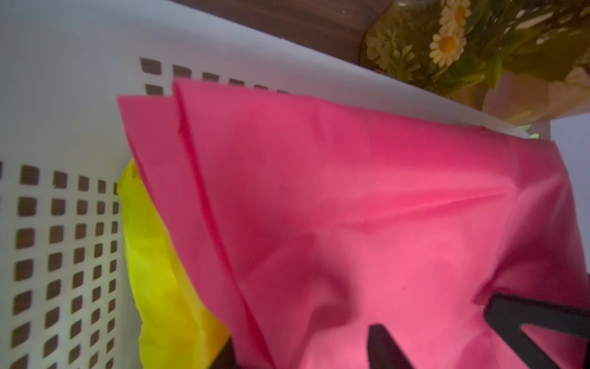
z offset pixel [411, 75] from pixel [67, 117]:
107 mm.
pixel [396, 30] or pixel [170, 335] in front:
Pixel [170, 335].
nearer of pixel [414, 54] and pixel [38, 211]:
Pixel [38, 211].
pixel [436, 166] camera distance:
104 mm.
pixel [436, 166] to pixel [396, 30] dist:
165 mm.
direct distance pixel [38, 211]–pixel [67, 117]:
34 mm.
